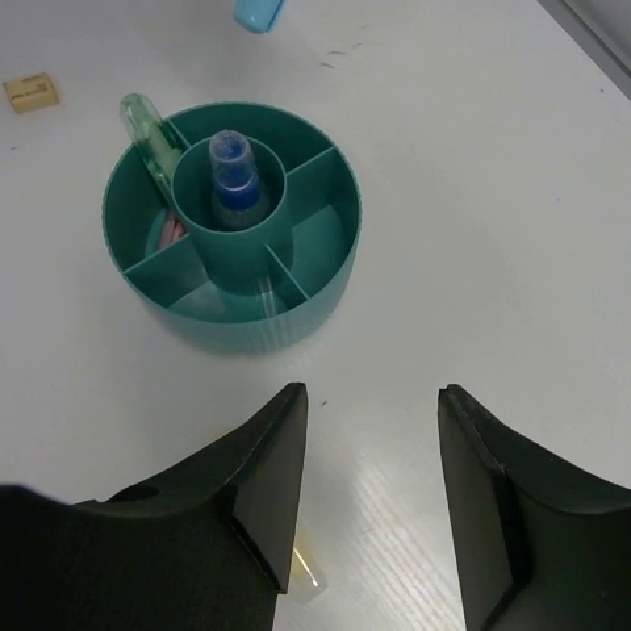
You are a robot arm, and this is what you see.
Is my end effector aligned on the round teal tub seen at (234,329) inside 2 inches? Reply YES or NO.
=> NO.
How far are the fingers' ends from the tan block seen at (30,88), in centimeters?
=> Approximately 42.2 centimeters.
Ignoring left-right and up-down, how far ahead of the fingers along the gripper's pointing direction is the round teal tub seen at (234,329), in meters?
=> Approximately 0.105 meters.
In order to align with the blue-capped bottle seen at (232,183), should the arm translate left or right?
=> Left.
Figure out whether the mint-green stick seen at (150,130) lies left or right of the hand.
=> Left.
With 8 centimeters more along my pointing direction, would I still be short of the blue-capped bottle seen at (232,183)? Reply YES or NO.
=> YES.
